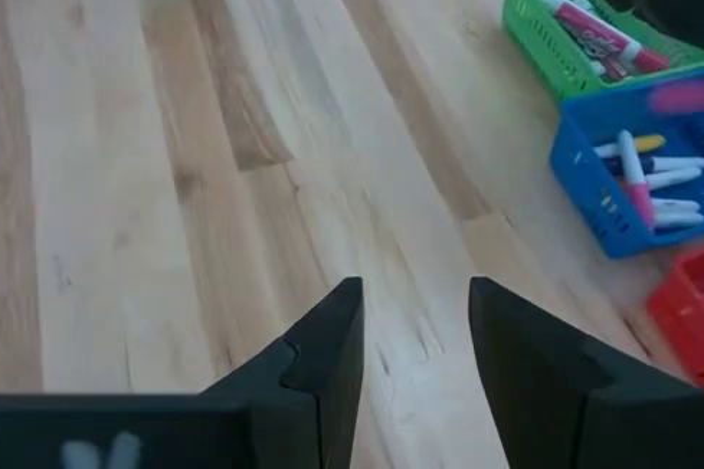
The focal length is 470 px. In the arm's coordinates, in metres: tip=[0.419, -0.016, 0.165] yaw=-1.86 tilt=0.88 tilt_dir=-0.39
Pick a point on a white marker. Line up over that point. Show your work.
White marker: pixel (665, 179)
Where the gripper would land: (354, 401)
Error right in the picture ≈ 0.231 m
Error up in the picture ≈ 0.157 m
Picture right, in the arm's axes = (cos(yaw), sin(yaw)) = (cos(-1.86), sin(-1.86)) = (-0.285, -0.958)
Picture up, in the arm's axes = (-sin(yaw), cos(yaw)) = (0.958, -0.285)
Move = error right × picture right + error up × picture up = 0.231 × (-0.285, -0.958) + 0.157 × (0.958, -0.285) = (0.085, -0.266) m
New position = tip + move = (0.419, -0.016) + (0.085, -0.266) = (0.504, -0.282) m
Length of the move = √(0.085² + (-0.266)²) = 0.279 m
Lined up to begin with (within 0.02 m)? 0.279 ≥ 0.02, so no
